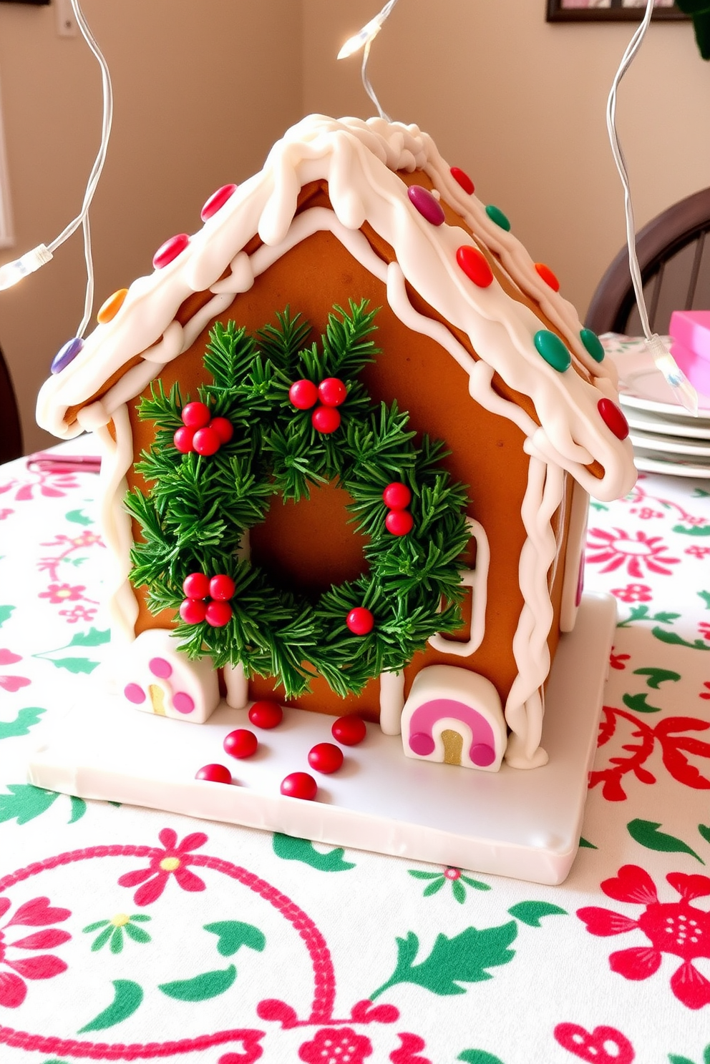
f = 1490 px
Guess how far the pine wreath is from the lens. -> 56.1 cm.
Based on this photo, what's the distance between point column 315, row 860 and the pink fondant piece at column 456, row 713? -> 8.0 cm.
between the gingerbread house and point column 632, row 576 which is further from camera -> Point column 632, row 576.
camera to the pink fondant piece at column 456, row 713 distance pls -> 57.7 cm.
How far off is the white cake board from whoever took this picture? -> 57.7 cm.
Estimate the camera's range to point column 315, row 860. -> 54.5 cm.
